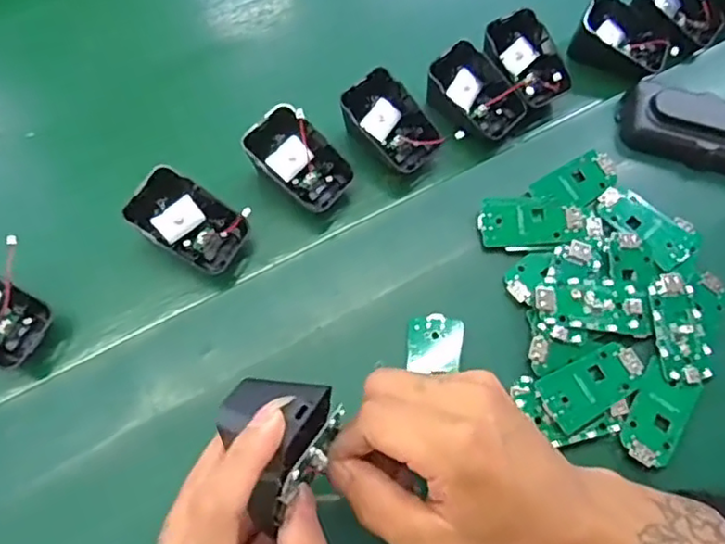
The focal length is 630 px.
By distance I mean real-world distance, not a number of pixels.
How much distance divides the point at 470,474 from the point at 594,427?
139mm

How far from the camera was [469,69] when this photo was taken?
436 millimetres

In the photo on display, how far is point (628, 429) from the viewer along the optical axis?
0.360 metres

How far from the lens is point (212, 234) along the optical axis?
0.398 meters

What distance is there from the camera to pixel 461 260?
39.8 centimetres

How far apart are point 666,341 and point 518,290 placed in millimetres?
92

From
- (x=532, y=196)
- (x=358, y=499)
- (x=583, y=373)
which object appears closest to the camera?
(x=358, y=499)

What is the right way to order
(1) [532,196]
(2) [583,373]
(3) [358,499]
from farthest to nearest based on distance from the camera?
(1) [532,196]
(2) [583,373]
(3) [358,499]

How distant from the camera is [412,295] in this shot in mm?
388

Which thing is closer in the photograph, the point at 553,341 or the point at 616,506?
the point at 616,506

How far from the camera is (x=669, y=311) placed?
0.382 meters

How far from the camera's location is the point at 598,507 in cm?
28.4

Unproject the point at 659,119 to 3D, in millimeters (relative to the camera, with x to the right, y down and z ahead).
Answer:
(202, -104, 414)

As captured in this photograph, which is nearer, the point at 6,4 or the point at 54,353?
the point at 54,353

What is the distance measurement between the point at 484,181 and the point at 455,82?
74 millimetres

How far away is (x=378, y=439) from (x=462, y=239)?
0.569ft

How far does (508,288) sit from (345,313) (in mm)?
102

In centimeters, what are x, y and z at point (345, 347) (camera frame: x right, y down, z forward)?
(-1.0, 4.4, 37.6)

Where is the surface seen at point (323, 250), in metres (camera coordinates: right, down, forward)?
(-0.024, -0.014, 0.395)

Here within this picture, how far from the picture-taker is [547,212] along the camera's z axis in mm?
397

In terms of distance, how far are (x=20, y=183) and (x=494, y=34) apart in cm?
37.9

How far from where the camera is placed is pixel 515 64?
44.1 centimetres

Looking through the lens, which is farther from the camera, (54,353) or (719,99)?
(719,99)
